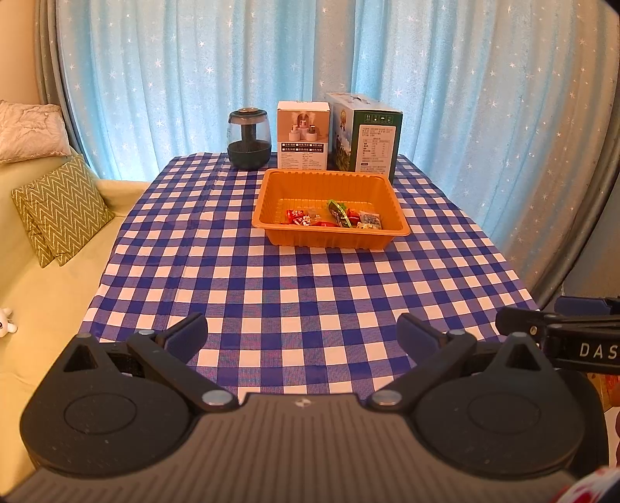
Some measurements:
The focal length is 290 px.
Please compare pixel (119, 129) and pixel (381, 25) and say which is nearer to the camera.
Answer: pixel (381, 25)
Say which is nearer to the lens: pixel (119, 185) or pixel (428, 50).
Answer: pixel (428, 50)
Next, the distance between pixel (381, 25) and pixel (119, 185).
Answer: around 126.2 cm
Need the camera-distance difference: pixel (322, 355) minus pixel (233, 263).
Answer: around -13.2 cm
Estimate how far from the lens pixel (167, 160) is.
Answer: around 113.4 cm
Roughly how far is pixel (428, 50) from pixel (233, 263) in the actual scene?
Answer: around 85.2 cm
